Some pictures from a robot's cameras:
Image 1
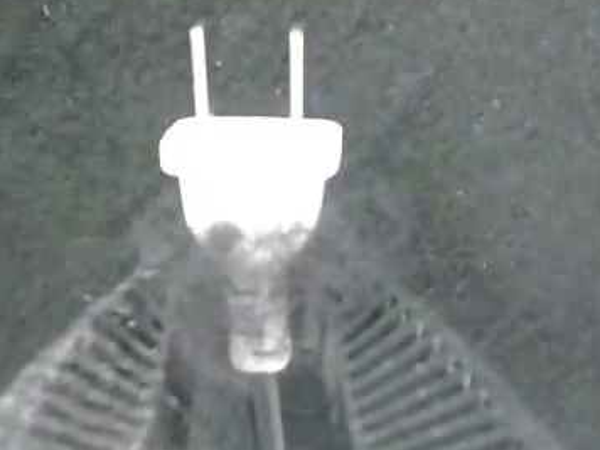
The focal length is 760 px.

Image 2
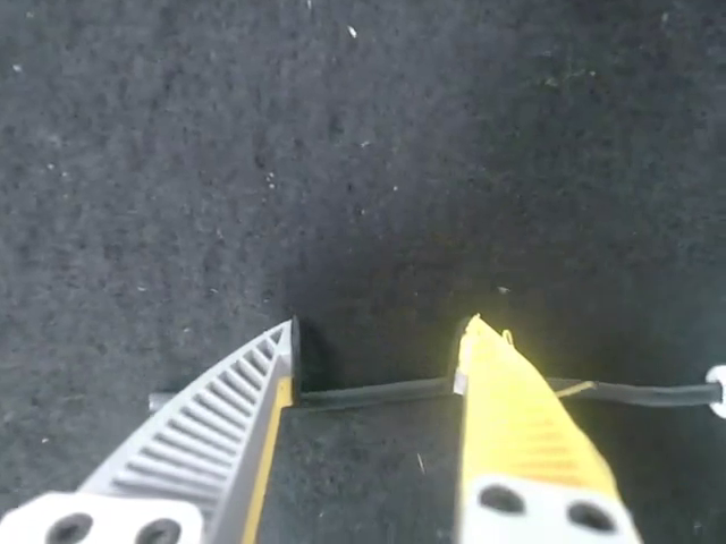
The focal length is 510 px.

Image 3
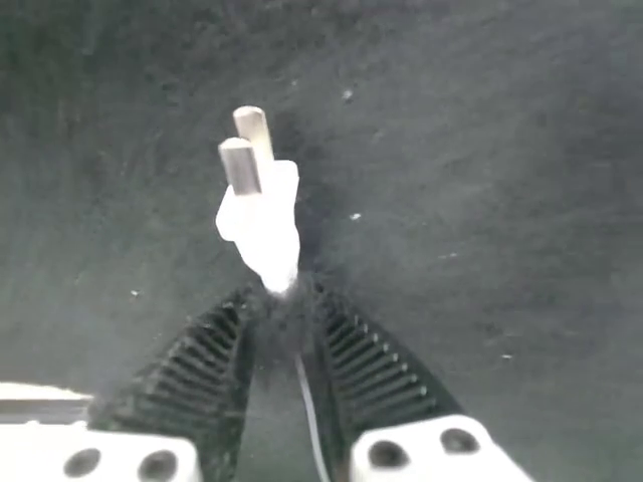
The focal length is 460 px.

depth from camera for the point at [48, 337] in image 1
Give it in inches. That's 6.0 inches.
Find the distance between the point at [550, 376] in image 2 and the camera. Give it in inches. I'd say 5.1 inches.
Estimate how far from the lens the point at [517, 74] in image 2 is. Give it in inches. Somewhere near 4.6 inches.
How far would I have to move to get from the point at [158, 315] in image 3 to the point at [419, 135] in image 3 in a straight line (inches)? Estimated: 3.4 inches.
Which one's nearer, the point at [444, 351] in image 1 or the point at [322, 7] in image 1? That's the point at [444, 351] in image 1.
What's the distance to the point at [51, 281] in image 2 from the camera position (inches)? 4.7 inches, roughly.
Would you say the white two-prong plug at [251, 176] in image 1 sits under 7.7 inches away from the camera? yes
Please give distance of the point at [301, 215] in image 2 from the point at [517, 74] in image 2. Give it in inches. It's about 2.3 inches.
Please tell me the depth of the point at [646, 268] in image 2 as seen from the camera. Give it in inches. Maybe 5.0 inches.
